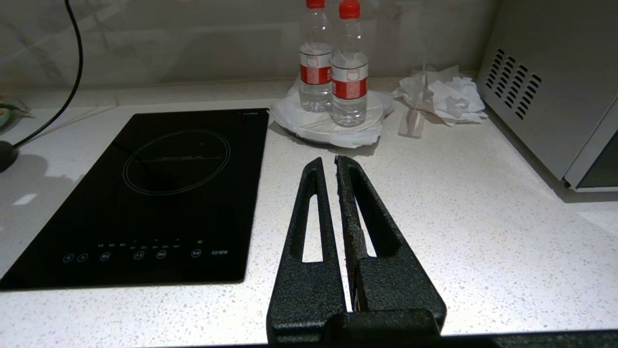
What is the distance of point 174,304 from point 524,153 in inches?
24.17

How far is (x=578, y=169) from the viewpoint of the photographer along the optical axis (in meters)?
0.442

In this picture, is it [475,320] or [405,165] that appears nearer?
[475,320]

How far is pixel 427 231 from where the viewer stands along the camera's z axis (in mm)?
434

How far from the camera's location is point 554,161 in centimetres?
48.2

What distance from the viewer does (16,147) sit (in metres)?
0.628

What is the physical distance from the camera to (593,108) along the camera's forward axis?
16.32 inches

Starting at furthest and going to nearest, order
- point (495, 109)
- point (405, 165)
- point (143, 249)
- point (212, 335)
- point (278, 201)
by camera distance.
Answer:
point (495, 109), point (405, 165), point (278, 201), point (143, 249), point (212, 335)

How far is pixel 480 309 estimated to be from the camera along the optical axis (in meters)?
0.351

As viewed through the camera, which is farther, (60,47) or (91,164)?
(60,47)

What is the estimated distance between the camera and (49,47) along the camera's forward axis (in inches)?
26.46

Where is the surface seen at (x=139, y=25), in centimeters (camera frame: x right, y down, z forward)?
(-35.7, -32.2, 64.7)

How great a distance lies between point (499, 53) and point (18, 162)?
3.124 feet

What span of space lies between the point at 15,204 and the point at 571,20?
902mm

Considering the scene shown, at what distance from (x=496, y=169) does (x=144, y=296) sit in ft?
1.855

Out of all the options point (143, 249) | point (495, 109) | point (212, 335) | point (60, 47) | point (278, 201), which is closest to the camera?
point (212, 335)

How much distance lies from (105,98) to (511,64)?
0.880 m

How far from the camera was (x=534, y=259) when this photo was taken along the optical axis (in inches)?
15.63

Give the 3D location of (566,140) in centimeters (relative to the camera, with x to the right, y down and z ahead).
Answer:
(38.6, -5.6, 46.0)

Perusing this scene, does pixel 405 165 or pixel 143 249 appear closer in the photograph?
pixel 143 249

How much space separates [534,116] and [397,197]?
279 millimetres

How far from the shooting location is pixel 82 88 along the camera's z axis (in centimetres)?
73.7

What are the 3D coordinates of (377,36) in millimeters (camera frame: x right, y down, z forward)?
(148, -306, 669)
